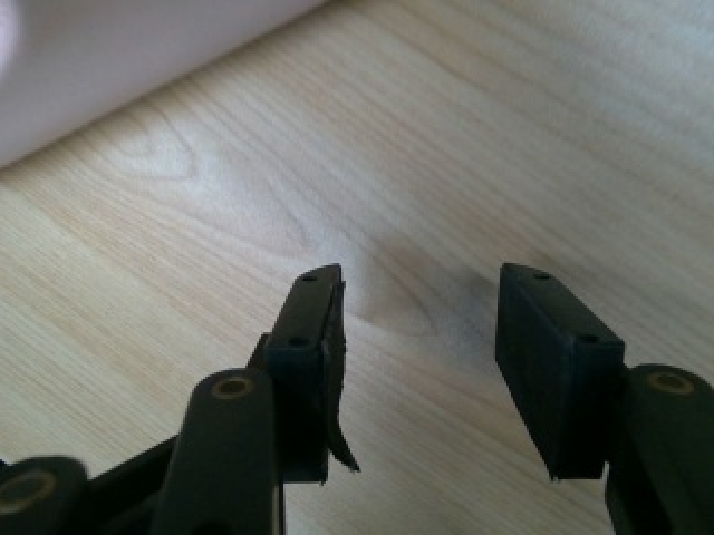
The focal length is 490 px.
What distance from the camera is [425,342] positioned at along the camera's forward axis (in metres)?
0.124

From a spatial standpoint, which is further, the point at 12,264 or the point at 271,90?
the point at 12,264

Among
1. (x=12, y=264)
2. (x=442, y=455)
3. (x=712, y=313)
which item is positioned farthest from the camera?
(x=12, y=264)

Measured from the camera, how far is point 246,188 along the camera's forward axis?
0.128m

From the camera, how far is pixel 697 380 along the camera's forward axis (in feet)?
0.213

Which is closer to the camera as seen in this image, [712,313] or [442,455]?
[712,313]

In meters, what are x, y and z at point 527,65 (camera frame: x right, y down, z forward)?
(0.039, -0.046, 0.108)

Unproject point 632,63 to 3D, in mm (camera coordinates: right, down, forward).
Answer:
(60, -45, 103)

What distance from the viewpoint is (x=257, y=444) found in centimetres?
5.9

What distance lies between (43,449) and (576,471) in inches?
6.30

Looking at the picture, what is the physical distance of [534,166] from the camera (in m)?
0.111

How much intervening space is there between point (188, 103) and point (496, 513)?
13.5cm

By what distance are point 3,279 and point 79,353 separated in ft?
0.106

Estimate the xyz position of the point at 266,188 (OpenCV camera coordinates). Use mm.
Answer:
(-23, -21, 127)

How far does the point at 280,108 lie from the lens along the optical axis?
123 millimetres

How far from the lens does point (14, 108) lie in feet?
0.371

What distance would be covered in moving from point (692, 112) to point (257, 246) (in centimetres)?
10.7

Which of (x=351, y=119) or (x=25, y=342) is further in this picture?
(x=25, y=342)

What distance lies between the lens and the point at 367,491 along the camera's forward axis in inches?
5.30

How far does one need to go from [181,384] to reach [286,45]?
0.097 metres

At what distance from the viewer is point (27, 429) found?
15.8cm

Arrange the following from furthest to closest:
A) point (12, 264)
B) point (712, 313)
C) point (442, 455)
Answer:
point (12, 264) → point (442, 455) → point (712, 313)

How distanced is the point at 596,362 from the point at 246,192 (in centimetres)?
9.4
